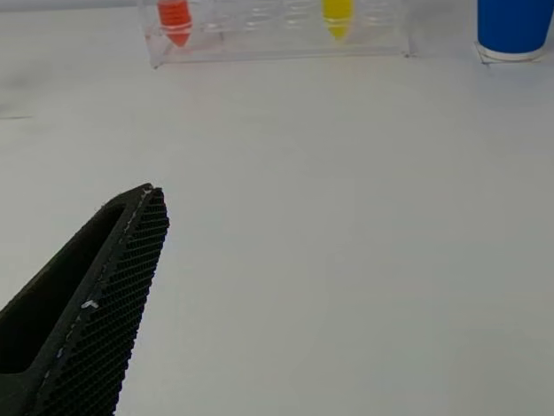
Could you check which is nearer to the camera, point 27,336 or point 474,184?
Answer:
Point 27,336
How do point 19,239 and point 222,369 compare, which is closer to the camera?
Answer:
Point 222,369
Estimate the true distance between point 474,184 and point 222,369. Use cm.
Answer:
19.2 centimeters
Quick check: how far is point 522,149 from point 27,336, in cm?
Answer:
35.5 centimeters
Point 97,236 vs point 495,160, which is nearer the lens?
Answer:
Point 97,236
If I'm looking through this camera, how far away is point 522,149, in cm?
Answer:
37.5 centimeters
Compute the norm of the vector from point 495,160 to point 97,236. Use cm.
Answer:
31.6 centimeters
